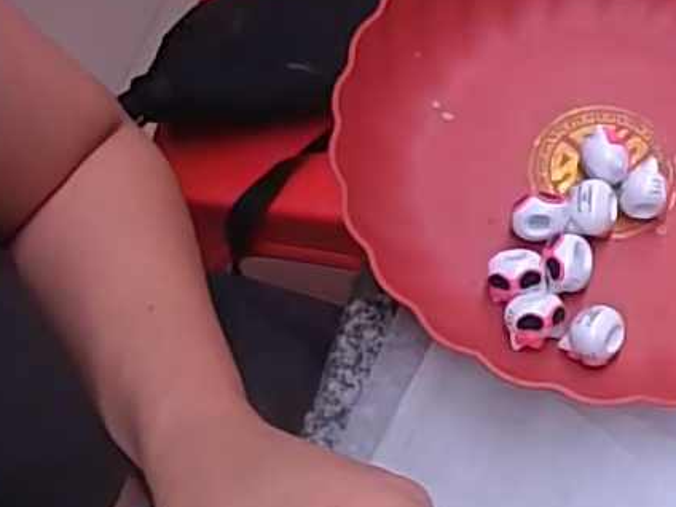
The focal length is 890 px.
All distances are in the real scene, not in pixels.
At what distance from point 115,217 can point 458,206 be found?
166 millimetres

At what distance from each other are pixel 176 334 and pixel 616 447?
193 mm

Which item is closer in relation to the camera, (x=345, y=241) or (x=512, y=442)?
(x=512, y=442)

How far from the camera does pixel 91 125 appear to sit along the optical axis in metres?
0.370

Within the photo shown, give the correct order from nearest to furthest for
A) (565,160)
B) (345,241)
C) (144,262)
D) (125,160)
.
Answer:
(144,262)
(125,160)
(565,160)
(345,241)

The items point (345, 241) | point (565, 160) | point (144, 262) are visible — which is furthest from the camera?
point (345, 241)

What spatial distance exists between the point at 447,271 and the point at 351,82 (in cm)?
9.8

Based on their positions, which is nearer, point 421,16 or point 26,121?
point 26,121

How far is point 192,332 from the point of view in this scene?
0.960ft

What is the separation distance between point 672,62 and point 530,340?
6.71 inches

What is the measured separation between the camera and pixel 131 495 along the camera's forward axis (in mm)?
320

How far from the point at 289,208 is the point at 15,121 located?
42.4cm

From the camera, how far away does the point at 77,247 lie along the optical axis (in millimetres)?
326

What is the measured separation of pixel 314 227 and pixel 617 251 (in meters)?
0.364

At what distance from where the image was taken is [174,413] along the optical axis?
254 millimetres

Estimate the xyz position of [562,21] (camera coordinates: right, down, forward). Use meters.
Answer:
(0.116, -0.121, 0.454)

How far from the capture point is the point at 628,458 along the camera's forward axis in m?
0.365

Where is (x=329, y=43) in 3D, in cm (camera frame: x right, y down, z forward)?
(-0.7, -17.8, 75.4)

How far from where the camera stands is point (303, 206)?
0.731 metres

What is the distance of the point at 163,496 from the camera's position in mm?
229

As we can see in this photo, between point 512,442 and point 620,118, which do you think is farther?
point 620,118

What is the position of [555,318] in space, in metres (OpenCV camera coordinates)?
(0.094, 0.028, 0.379)

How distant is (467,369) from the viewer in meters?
0.395
